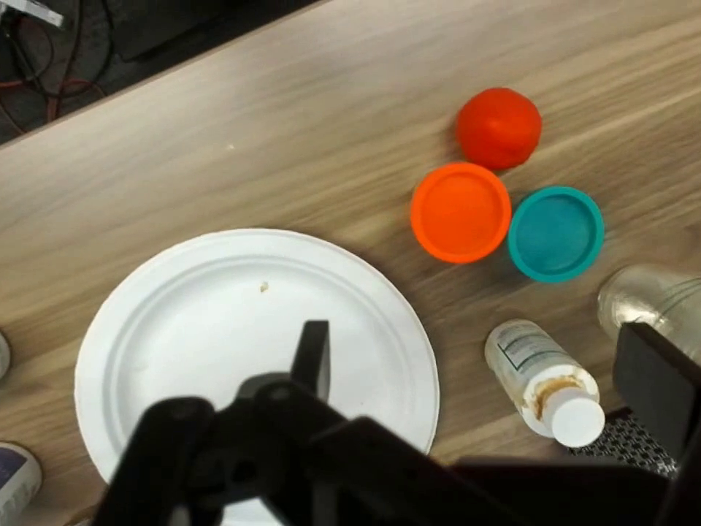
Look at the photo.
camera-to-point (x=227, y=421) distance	11 cm
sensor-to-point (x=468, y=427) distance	36 cm
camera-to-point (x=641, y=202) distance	32 cm
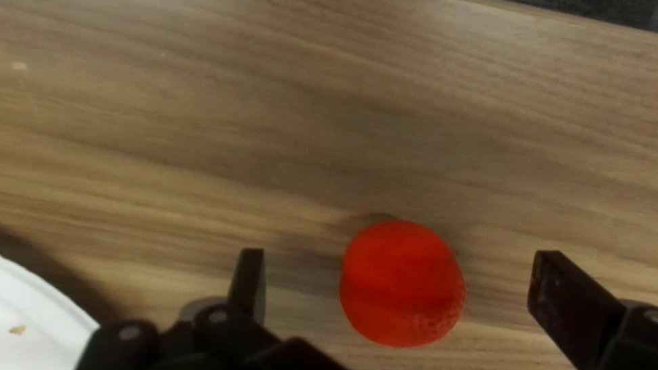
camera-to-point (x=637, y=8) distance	123 cm
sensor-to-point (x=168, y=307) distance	20 cm
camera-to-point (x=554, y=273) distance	15 cm
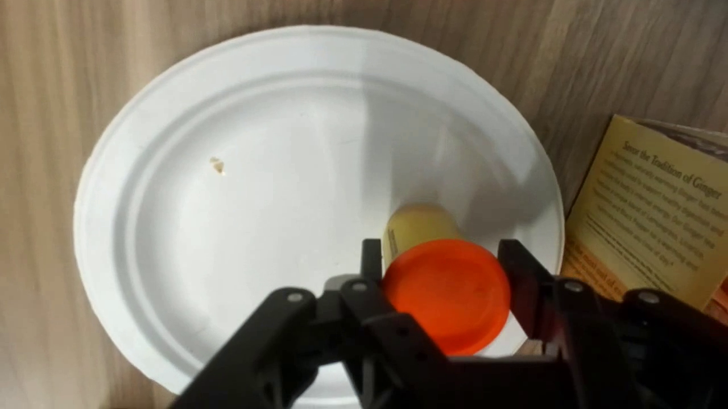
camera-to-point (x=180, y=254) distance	20 cm
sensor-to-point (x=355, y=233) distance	20 cm
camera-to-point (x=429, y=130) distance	17 cm
